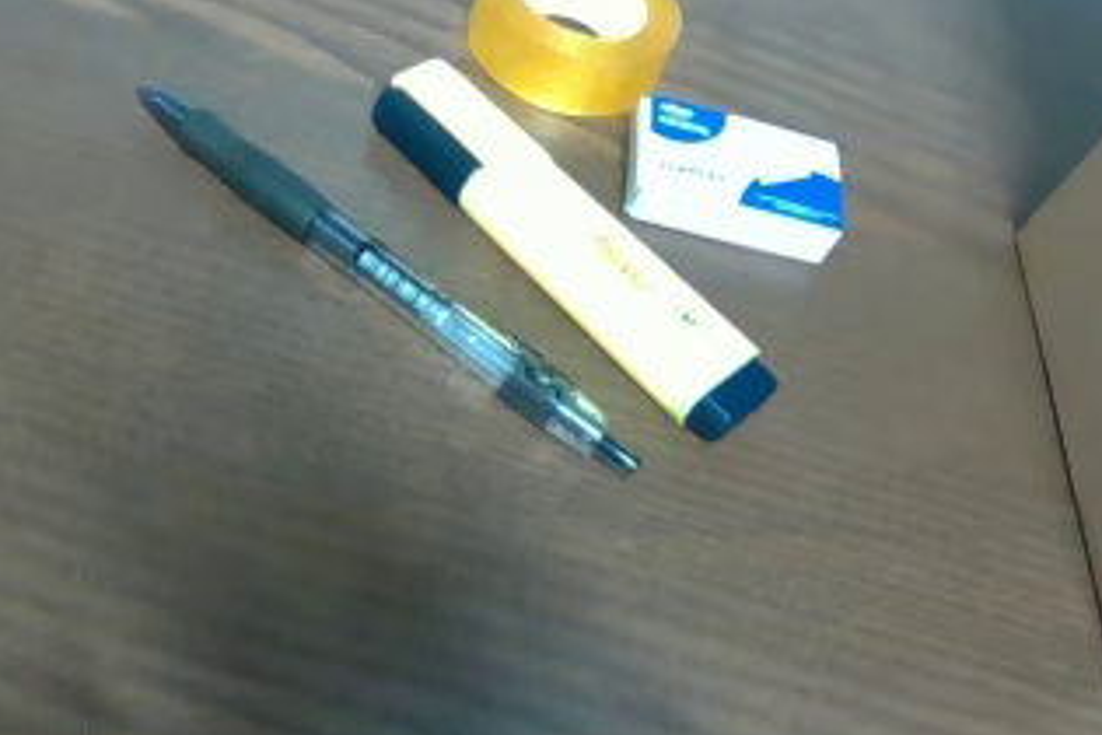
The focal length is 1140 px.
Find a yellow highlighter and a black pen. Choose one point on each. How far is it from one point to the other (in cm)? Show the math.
Yellow highlighter: at (627, 299), depth ≈ 25.3 cm
Black pen: at (278, 194), depth ≈ 25.5 cm
Gap in the image plane ≈ 8.1 cm
Depth gap = 25.5 − 25.3 = 0.2 cm
Distance = √(gap in the image plane² + depth gap²) = √(8.1² + 0.2²) = 8.1 cm
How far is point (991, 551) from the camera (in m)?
0.252
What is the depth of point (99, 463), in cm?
21.9
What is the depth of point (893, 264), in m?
0.298
